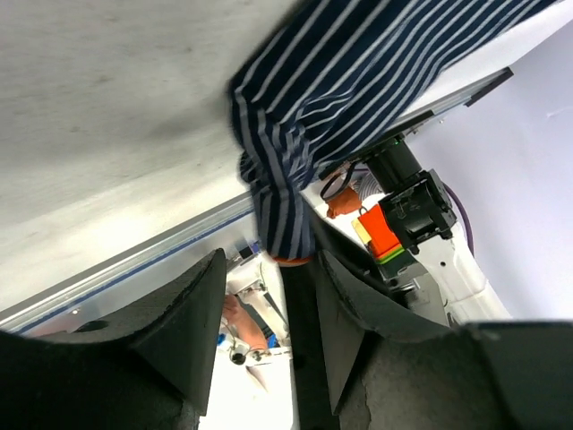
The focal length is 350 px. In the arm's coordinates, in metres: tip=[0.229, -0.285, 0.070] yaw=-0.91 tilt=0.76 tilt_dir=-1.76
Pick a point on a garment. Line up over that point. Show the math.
Garment: at (325, 87)
Where the gripper would land: (200, 139)
Gap right in the image: about 0.048 m
Gap up in the image: about 0.034 m
Image right, in the arm's axes = (cos(yaw), sin(yaw)) = (cos(-0.91), sin(-0.91)) = (0.614, -0.790)
Image up, in the arm's axes = (-sin(yaw), cos(yaw)) = (0.790, 0.614)
Move = gap right * image right + gap up * image up = 0.048 * (0.614, -0.790) + 0.034 * (0.790, 0.614) = (0.056, -0.017) m
Target = tip + move = (0.229, -0.285) + (0.056, -0.017) = (0.285, -0.302) m
Length of the move = sqrt(0.056^2 + (-0.017)^2) = 0.059 m
Lined up before moving (within 0.02 m)? 0.059 >= 0.02, so no
